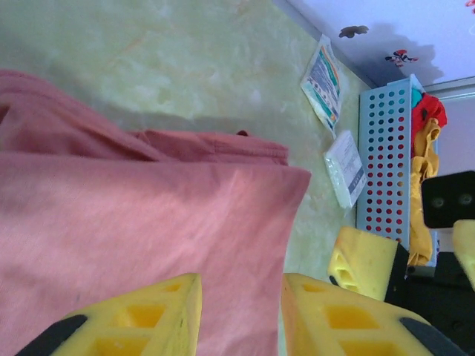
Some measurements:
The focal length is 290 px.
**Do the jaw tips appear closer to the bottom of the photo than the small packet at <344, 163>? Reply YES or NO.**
YES.

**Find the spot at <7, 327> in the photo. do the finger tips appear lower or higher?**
Higher.

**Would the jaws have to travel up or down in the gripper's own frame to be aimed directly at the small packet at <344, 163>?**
Down.

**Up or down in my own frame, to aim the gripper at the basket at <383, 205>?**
Down.

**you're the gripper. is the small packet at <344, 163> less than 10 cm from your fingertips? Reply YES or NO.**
NO.

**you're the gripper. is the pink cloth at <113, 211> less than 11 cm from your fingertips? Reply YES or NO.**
YES.

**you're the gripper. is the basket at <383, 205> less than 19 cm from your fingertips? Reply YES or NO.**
NO.

